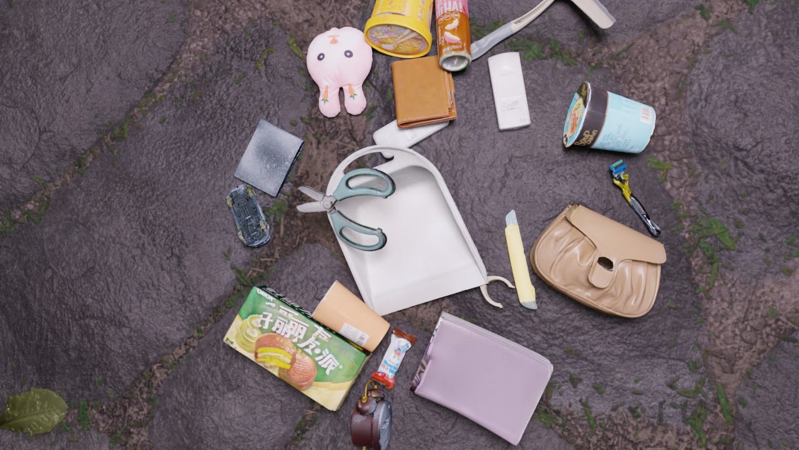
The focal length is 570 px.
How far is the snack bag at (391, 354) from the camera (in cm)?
100.3
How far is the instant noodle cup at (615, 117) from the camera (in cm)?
94.5
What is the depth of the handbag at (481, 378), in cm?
94.5
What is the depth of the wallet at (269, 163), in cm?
106.7
